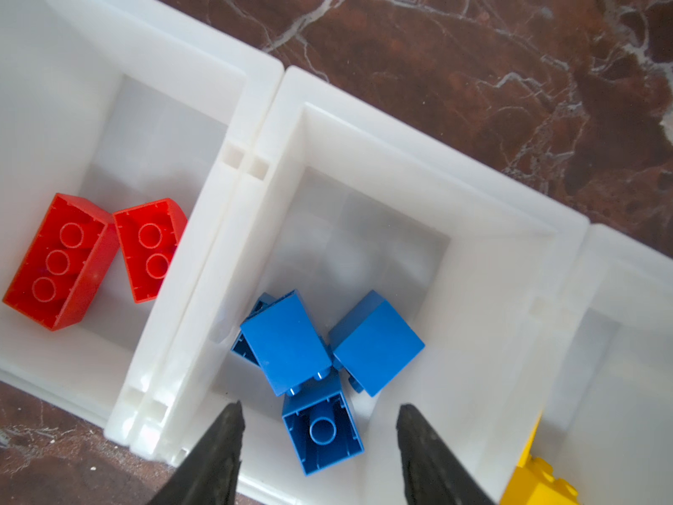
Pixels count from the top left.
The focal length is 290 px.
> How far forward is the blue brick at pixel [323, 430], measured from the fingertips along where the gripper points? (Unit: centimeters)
I'd say 2.9 cm.
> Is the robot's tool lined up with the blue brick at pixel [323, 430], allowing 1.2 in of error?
No
